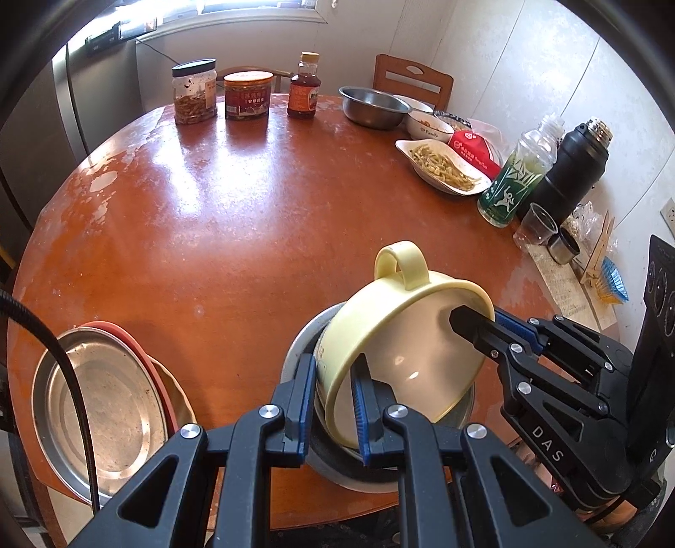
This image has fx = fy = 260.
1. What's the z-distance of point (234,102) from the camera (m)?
0.379 m
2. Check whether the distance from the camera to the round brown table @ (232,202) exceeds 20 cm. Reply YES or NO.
YES
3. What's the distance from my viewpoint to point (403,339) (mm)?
160 mm
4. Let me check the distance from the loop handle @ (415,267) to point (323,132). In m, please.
0.444 m
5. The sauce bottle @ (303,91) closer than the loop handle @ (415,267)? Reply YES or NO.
NO
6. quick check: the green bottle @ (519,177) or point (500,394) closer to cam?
point (500,394)
